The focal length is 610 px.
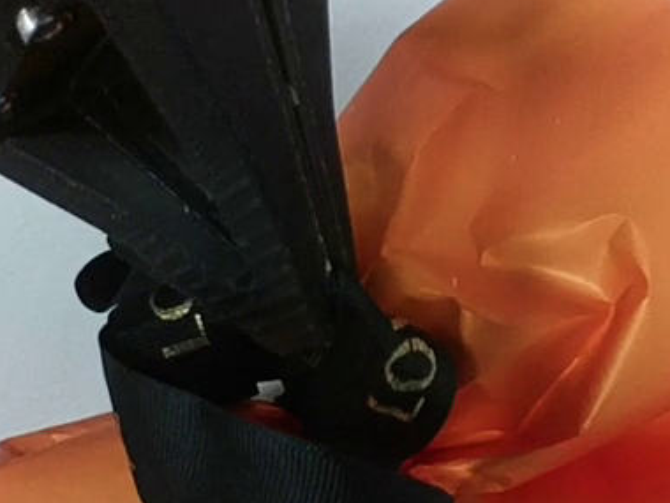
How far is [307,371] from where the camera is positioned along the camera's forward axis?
0.102 m

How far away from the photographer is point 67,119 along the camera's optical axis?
96 millimetres

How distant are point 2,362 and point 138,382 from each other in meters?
0.163

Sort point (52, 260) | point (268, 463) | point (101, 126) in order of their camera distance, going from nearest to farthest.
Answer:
1. point (268, 463)
2. point (101, 126)
3. point (52, 260)

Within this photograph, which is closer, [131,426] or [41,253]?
[131,426]

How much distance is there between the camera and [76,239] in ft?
0.794

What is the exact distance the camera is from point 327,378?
0.101m

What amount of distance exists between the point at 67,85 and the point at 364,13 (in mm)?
251

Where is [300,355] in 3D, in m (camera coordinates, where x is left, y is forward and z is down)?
(0.006, 0.103, 0.018)

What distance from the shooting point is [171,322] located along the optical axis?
0.103m

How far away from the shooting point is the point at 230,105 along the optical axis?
76mm

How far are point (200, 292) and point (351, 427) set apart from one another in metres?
0.034

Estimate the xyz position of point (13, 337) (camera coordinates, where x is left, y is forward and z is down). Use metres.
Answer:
(0.130, 0.220, 0.032)

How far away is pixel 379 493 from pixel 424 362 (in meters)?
0.029

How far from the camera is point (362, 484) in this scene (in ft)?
0.248

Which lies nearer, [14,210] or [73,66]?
[73,66]

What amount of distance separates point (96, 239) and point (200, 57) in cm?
19.2

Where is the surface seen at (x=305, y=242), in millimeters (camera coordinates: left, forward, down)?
(4, 91, -1)

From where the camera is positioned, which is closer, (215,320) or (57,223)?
(215,320)

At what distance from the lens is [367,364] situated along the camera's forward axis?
3.89 inches

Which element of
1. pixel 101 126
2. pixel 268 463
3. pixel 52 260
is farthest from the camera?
pixel 52 260

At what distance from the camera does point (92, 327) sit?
0.731 feet

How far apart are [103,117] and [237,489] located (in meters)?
0.064
